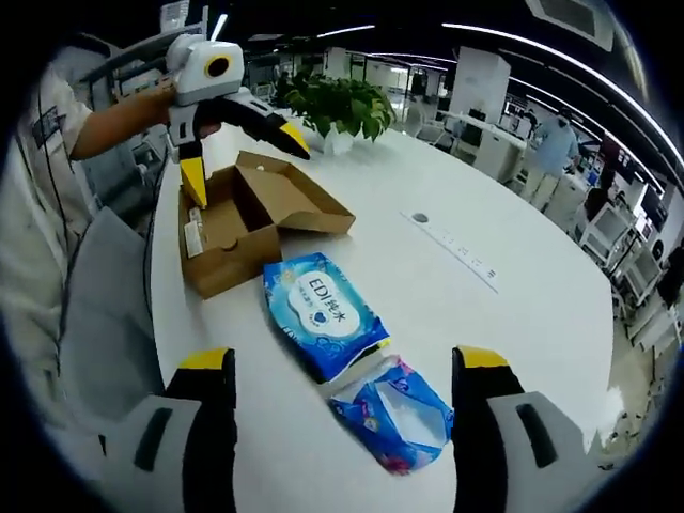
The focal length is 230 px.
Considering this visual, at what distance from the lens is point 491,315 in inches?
12.75

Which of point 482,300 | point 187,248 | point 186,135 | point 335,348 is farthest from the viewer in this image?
point 482,300

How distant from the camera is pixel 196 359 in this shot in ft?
0.267

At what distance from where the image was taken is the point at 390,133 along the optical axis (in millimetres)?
1074

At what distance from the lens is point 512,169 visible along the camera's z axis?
2.427 meters

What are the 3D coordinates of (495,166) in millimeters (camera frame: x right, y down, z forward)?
(2012, -1139, 2322)

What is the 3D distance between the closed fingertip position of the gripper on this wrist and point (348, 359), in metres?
0.125

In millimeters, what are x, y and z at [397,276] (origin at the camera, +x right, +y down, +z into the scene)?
(94, 41, 381)

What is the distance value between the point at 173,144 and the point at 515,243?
0.710 metres

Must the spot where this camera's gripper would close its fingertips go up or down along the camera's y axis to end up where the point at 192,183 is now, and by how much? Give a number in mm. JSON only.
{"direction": "up", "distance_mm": 117}

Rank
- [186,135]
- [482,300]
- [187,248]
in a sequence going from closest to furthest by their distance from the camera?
[186,135]
[187,248]
[482,300]

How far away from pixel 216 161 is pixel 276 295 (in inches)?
28.60

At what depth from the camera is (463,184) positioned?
0.684 m

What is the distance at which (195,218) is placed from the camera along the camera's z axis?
0.423 m

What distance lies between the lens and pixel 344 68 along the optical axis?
4496mm

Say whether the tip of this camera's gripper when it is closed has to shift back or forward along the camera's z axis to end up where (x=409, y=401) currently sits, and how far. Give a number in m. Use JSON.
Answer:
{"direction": "forward", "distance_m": 0.061}

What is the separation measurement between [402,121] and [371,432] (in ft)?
17.641

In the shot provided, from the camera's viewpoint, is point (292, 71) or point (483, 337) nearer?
point (483, 337)

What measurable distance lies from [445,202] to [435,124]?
2679mm

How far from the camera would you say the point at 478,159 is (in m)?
2.494

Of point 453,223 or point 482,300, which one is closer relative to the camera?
point 482,300

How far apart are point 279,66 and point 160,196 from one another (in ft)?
19.729

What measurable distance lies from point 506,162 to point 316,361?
3251mm

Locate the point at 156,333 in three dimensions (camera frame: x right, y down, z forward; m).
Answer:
(-0.307, 0.135, 0.258)

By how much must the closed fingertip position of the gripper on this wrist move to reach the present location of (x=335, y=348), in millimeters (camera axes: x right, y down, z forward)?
(-21, 58, 119)

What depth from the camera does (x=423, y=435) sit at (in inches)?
6.24

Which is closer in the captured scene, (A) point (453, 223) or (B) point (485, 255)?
(B) point (485, 255)
